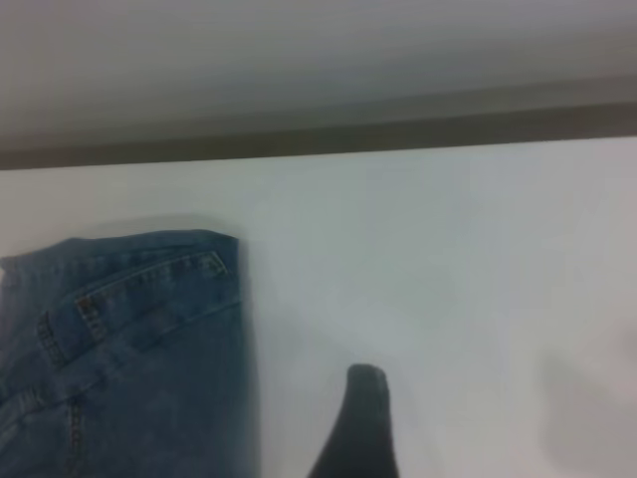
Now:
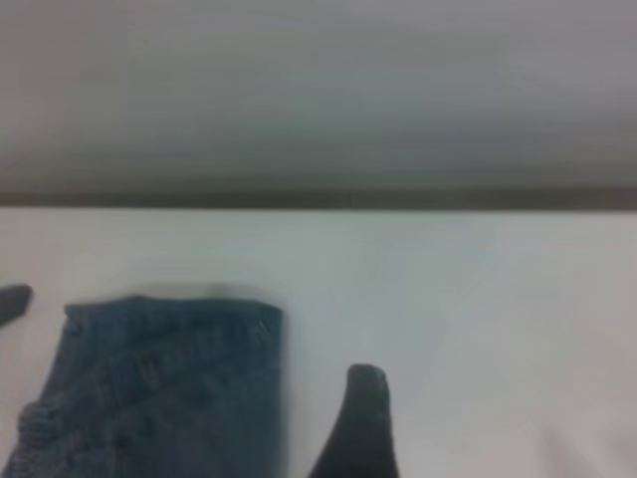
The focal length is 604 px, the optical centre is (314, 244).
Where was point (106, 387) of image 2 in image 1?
[49, 341]
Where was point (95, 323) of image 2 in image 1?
[29, 271]
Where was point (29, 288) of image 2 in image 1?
out of view
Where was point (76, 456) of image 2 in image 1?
[27, 418]
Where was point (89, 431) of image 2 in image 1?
[38, 390]
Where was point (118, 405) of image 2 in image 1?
[66, 359]
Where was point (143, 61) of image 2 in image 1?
out of view
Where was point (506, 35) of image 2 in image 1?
out of view
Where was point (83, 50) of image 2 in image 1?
out of view
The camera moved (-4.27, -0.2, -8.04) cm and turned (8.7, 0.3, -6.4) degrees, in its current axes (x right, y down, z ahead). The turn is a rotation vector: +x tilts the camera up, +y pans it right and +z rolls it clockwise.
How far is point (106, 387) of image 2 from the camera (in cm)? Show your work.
Same point in image 1: (49, 341)
Lens distortion: small
Corrected for the turn = (49, 341) rotated by (-8.7, -0.3, 6.4) degrees = (22, 406)
Shift in x = 22 - 106 = -84 px
Pixels from centre = 22 - 314 = -292 px
Depth = (focal length * move right - pixels from centre * move ahead) / shift = (604 * (-4.27) - (-292) * (-8.04)) / (-84) = (-2579.08 - 2347.68) / (-84) = -4926.76 / (-84) = 58.7 cm
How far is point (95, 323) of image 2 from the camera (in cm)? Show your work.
Same point in image 1: (29, 271)
Lens distortion: small
Corrected for the turn = (29, 271) rotated by (-8.7, -0.3, 6.4) degrees = (15, 331)
Shift in x = 15 - 95 = -80 px
Pixels from centre = 15 - 314 = -299 px
Depth = (focal length * move right - pixels from centre * move ahead) / shift = (604 * (-4.27) - (-299) * (-8.04)) / (-80) = (-2579.08 - 2403.96) / (-80) = -4983.04 / (-80) = 62.3 cm
